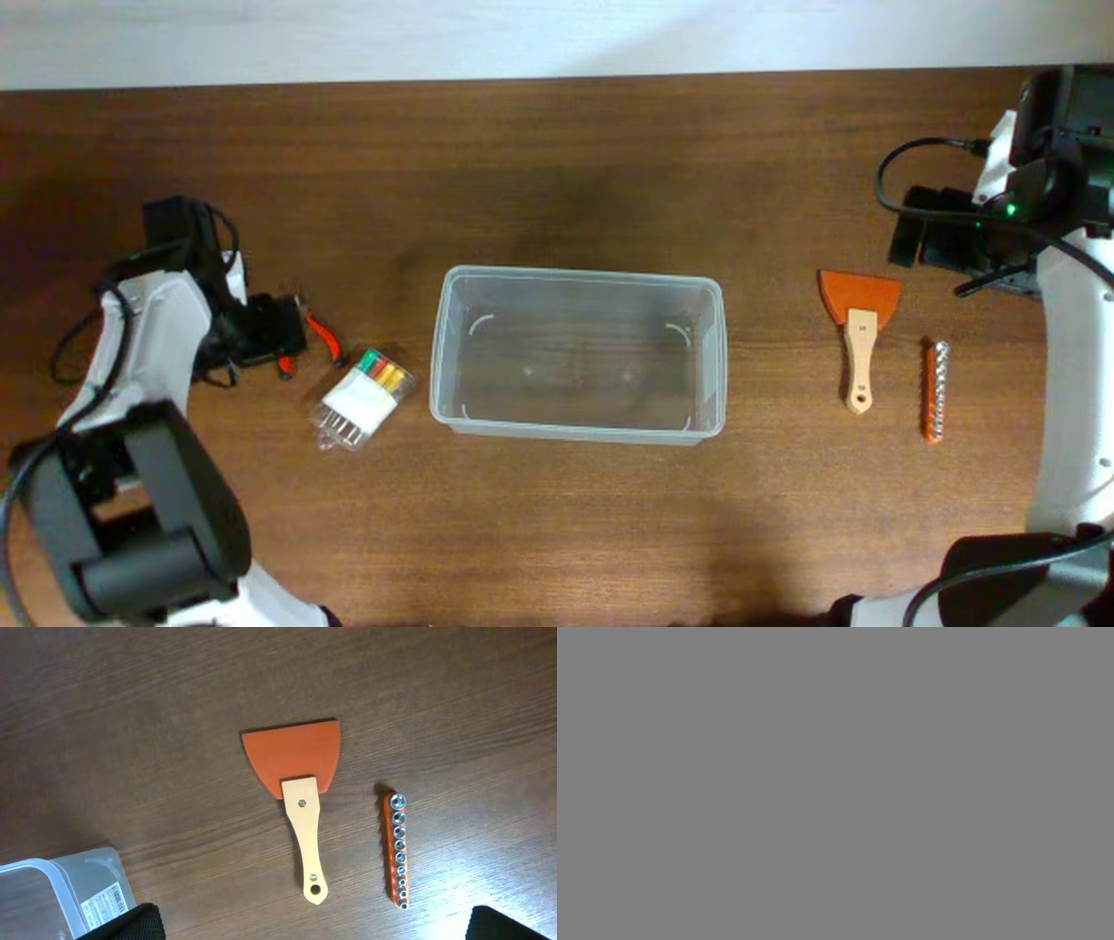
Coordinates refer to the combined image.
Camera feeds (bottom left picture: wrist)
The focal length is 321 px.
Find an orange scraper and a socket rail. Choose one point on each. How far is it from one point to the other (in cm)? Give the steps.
Orange scraper: pixel (300, 794), depth ≈ 31.6 cm
Socket rail: pixel (396, 849), depth ≈ 32.6 cm
Difference in the image plane ≈ 11.1 cm
Depth difference = 32.6 - 31.6 = 1.0 cm
Straight-line distance = √(difference in the image plane² + depth difference²) = √(11.1² + 1.0²) = 11.1 cm
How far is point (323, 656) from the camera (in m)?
0.323
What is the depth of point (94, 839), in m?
0.331
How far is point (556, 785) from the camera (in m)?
0.339
